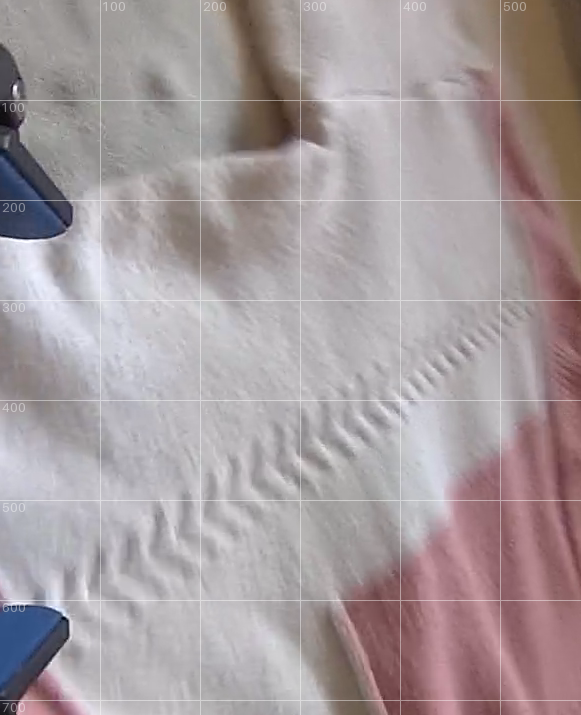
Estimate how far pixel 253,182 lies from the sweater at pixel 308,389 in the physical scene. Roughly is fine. 3 inches
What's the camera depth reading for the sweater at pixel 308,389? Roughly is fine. 10 inches
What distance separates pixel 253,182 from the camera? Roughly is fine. 9 inches
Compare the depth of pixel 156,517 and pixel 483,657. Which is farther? pixel 483,657
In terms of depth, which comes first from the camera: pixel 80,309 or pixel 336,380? pixel 80,309
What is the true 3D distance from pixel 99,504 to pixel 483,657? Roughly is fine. 8 inches
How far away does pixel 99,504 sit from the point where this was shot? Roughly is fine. 7 inches
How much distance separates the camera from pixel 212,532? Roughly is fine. 8 inches
